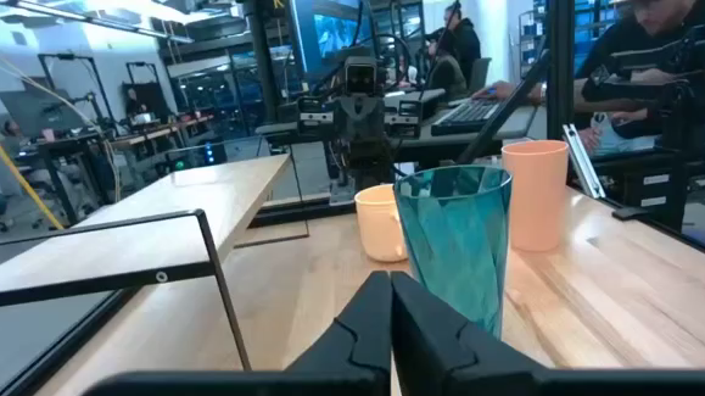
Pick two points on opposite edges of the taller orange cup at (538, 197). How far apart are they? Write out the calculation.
Actual size ≈ 14.1 cm
Edge pixels: (534, 142), (543, 250)
Size in the image = √((543 - 534)² + (250 - 142)²) = 108 px
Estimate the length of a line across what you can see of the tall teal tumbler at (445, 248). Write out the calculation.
Actual size ≈ 7.3 cm
Edge pixels: (408, 246), (506, 253)
Size in the image = √((506 - 408)² + (253 - 246)²) = 98 px
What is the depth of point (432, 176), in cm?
33.4
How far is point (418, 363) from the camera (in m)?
0.076
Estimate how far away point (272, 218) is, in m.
0.780
